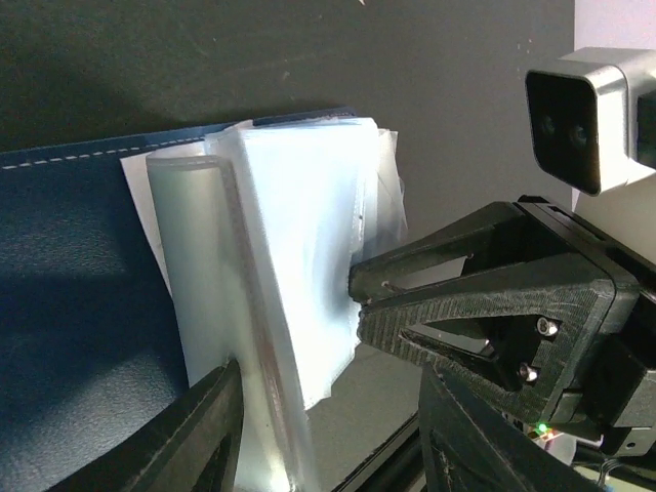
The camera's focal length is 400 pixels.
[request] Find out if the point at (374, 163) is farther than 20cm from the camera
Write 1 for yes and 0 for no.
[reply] 0
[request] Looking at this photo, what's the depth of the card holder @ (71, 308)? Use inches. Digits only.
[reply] 3.9
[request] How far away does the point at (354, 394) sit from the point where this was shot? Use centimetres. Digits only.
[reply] 19.3
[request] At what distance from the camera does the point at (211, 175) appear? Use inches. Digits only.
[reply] 4.1
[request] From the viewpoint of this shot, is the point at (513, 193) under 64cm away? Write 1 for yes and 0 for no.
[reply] 1
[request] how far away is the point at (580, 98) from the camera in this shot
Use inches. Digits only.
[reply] 4.8
